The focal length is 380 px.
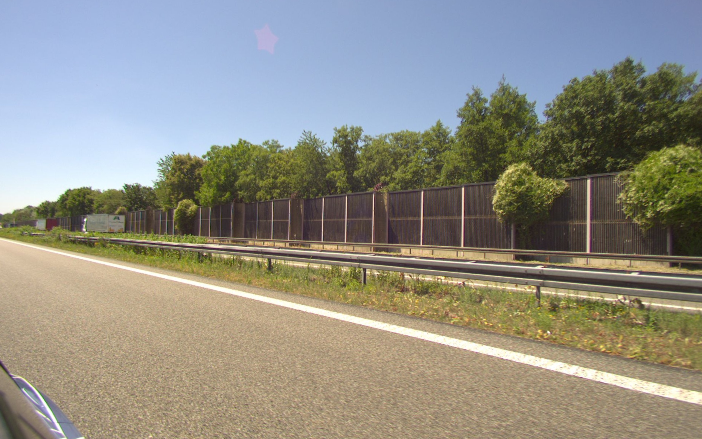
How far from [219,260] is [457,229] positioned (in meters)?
19.2

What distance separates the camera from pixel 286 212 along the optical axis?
42.7 metres

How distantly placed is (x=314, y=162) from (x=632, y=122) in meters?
28.4

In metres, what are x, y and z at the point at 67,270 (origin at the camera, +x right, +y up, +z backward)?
(-9.97, -1.74, -13.03)

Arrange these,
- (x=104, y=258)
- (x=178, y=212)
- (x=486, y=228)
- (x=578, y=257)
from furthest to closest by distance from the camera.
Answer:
(x=178, y=212) > (x=486, y=228) > (x=578, y=257) > (x=104, y=258)

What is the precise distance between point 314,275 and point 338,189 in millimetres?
38523

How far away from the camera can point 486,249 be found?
89.4 ft

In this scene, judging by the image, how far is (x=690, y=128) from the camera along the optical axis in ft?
78.5

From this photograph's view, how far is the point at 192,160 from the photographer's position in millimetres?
66806

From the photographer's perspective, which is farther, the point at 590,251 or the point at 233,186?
the point at 233,186

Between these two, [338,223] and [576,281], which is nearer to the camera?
[576,281]

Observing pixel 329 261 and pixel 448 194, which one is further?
pixel 448 194

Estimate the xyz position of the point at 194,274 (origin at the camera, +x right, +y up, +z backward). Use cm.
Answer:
(-497, -169, -1180)

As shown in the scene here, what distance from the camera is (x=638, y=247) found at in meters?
21.5

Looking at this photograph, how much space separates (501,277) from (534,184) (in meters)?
21.3

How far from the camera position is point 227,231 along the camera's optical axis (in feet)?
167

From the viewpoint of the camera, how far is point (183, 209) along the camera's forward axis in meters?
60.8

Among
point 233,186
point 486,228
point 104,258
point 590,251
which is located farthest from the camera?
point 233,186

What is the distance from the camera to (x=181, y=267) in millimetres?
13362

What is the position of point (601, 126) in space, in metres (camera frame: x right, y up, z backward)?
(15.89, 5.73, -24.12)

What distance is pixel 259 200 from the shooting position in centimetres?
4803

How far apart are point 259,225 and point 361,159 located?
16575 mm

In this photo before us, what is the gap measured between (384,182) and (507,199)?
13.8m
